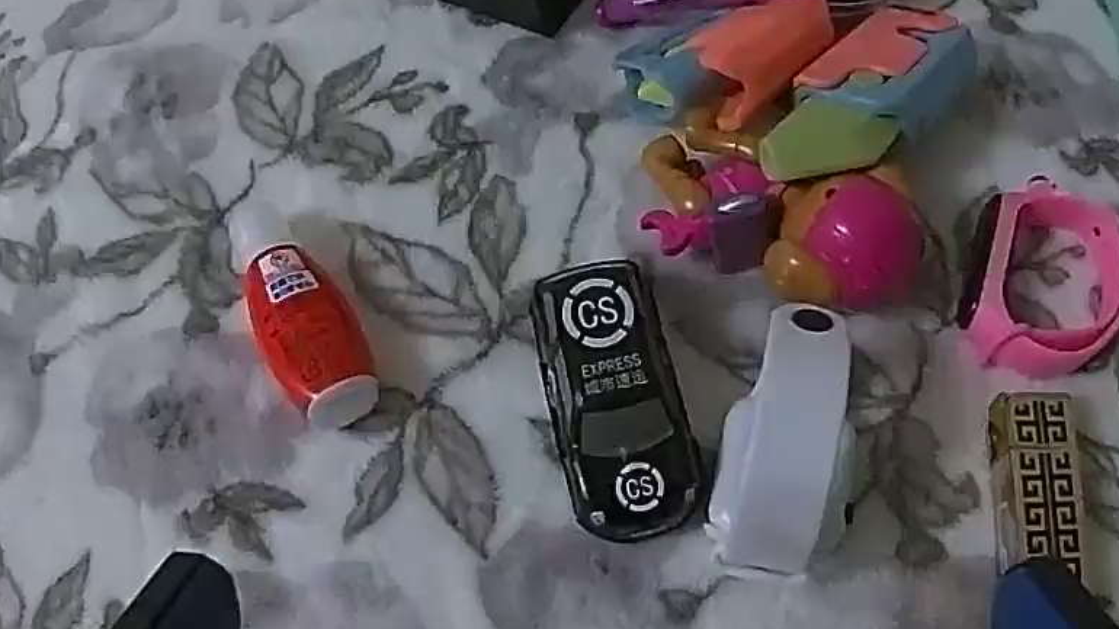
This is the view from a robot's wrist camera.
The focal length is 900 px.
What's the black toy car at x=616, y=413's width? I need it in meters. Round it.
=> 0.03 m
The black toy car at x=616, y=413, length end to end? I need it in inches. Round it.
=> 3 in
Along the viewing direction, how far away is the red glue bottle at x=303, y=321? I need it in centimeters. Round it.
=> 23 cm
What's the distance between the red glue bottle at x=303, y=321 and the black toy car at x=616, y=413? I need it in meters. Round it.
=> 0.09 m
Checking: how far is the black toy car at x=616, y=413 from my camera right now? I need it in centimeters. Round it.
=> 21 cm
